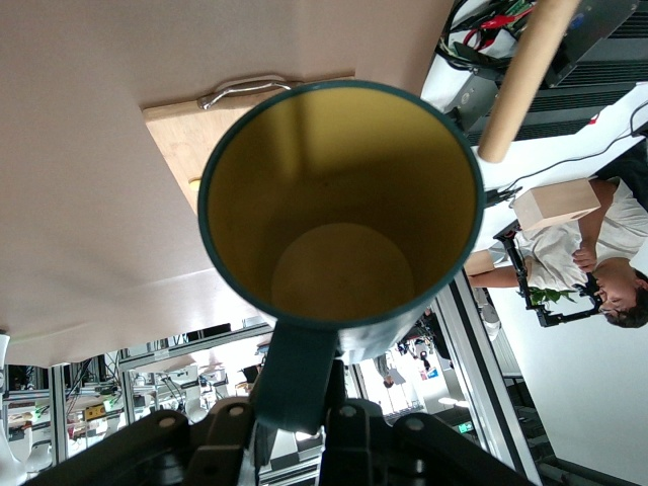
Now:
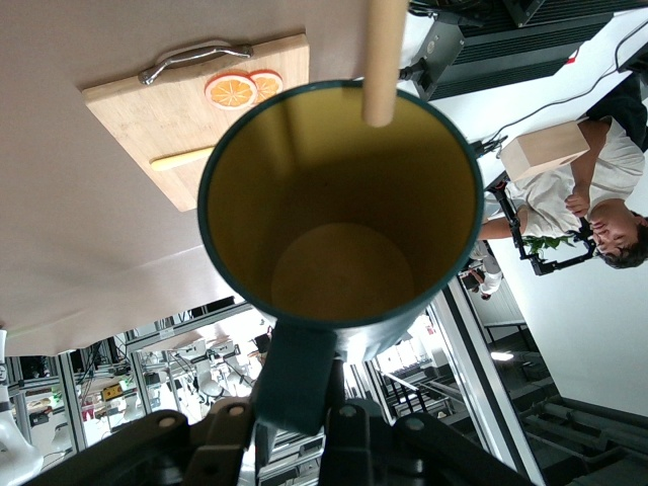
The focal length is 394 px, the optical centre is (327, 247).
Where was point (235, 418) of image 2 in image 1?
on the gripper
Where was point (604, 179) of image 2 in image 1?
[611, 237]
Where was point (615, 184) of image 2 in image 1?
[620, 243]
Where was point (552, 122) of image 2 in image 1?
[565, 177]
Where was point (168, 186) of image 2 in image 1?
hidden
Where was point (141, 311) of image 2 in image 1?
[142, 329]
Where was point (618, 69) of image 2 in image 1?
[632, 133]
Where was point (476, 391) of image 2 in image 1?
[496, 436]
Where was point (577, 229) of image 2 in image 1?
[583, 284]
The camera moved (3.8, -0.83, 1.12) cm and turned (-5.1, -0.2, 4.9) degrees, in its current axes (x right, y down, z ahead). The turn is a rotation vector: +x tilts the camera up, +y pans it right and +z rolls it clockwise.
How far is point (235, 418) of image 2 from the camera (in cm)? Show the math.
Same point in image 1: it moves with the camera, so can't triangulate
Depth ≈ 11.4 cm
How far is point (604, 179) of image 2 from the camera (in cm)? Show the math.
Same point in image 1: (611, 237)
Lens distortion: small
Corrected for the turn = (611, 237) rotated by (5.1, 0.2, -4.9) degrees = (612, 177)
Disparity in x = 612 - 604 = 8 px, too small to triangulate
Depth ≈ 163.9 cm
